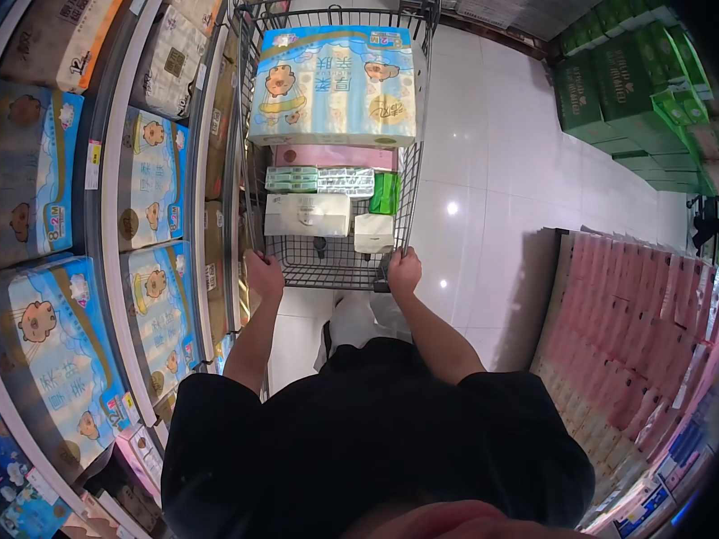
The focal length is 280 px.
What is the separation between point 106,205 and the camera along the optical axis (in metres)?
0.343

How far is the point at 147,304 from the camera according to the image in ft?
1.764

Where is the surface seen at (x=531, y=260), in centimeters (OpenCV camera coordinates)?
(100.5, -4.9, 138.9)

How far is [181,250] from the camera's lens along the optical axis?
0.688m

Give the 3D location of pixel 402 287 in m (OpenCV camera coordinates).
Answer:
(0.097, 0.040, 0.614)

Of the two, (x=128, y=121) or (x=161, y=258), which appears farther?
(x=161, y=258)

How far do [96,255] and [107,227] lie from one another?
0.067 metres

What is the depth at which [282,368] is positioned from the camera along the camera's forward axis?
1452mm

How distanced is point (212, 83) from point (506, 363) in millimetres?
2003

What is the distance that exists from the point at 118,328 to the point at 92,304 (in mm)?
79

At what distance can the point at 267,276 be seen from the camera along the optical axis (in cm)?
60.7

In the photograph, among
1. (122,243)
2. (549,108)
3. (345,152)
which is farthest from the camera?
(549,108)

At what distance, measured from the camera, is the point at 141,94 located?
40.0cm

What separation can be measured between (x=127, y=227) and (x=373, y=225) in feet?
2.016

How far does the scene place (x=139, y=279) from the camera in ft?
1.640

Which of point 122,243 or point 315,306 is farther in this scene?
point 315,306

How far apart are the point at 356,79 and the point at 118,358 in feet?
2.623

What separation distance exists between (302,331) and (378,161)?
1.076 m

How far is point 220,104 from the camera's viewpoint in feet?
2.527

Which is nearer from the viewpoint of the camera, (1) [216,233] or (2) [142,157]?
(2) [142,157]

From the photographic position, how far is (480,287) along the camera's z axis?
1474mm

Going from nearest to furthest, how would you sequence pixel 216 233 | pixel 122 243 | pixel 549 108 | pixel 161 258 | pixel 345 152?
pixel 122 243 < pixel 161 258 < pixel 345 152 < pixel 216 233 < pixel 549 108

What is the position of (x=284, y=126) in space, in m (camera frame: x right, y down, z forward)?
(-0.150, -0.295, 0.503)
